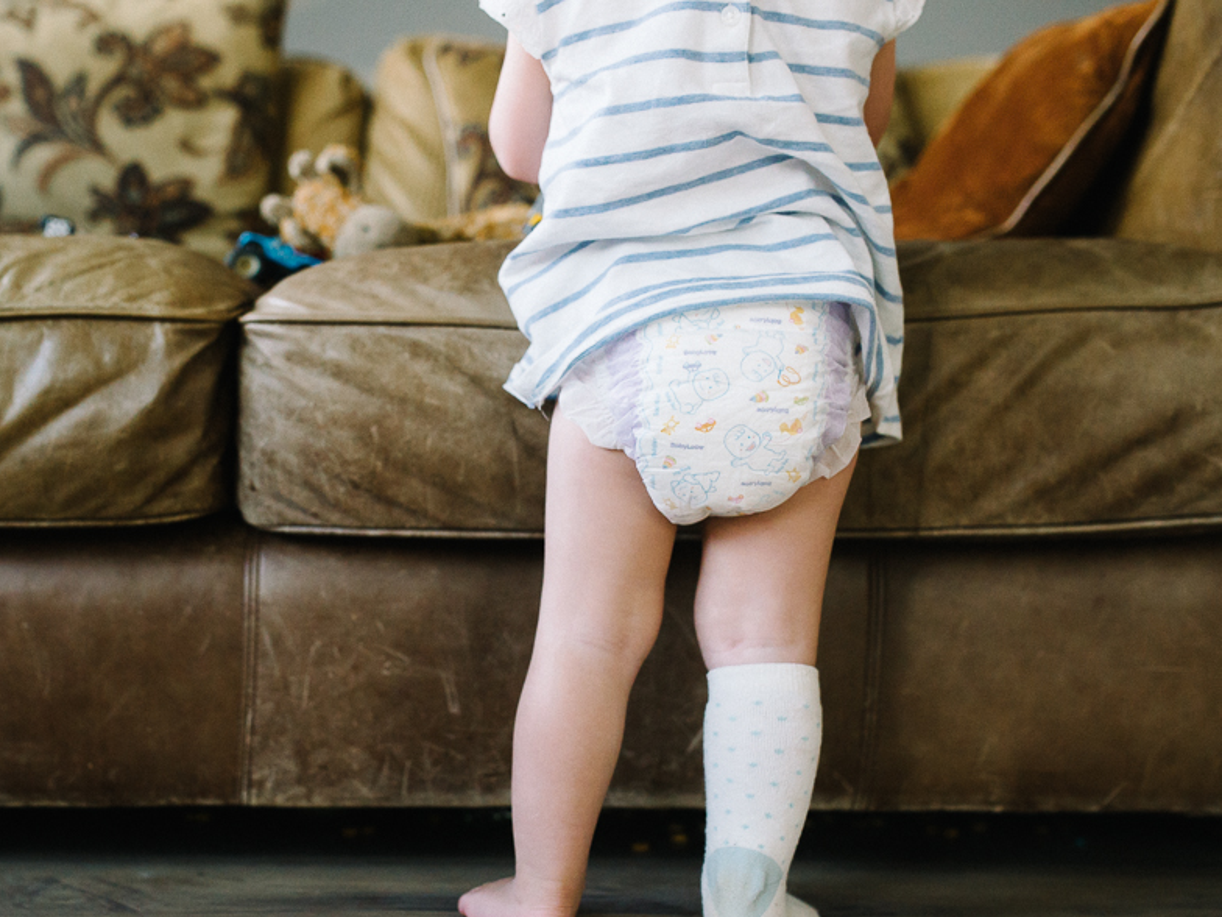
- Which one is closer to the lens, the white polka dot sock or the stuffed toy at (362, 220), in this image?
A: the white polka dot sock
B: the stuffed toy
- A: the white polka dot sock
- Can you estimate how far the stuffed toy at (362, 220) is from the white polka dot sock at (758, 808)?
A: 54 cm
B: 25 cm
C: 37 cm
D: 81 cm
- A: 54 cm
